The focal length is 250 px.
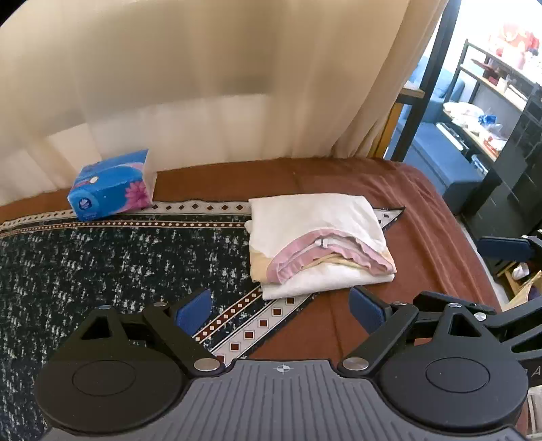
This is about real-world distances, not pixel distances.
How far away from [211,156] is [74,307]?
33.7 centimetres

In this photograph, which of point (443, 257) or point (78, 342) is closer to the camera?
point (78, 342)

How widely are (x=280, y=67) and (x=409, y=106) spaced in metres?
0.332

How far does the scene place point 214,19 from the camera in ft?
0.762

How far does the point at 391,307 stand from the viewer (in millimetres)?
99

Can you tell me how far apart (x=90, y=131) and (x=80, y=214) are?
140 millimetres

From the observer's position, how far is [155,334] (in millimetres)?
73

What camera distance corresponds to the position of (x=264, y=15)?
0.238m

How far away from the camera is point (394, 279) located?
31.1 cm

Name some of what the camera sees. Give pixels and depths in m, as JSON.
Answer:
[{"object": "dark speckled mat", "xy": [101, 271], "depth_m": 0.289}, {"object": "bed", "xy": [423, 217], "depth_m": 0.386}]

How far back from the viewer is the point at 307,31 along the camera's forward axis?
25.9cm

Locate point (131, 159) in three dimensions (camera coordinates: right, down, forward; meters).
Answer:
(-0.240, -0.117, 0.355)

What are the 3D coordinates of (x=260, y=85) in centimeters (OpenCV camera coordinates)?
(-2.6, -21.5, 33.3)

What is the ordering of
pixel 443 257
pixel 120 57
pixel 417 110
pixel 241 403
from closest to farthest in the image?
pixel 241 403, pixel 120 57, pixel 443 257, pixel 417 110

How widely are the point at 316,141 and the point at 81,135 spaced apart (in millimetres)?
421

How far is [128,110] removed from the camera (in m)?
0.311

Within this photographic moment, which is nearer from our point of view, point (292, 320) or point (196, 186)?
point (292, 320)

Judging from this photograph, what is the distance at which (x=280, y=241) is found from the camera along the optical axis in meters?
0.310
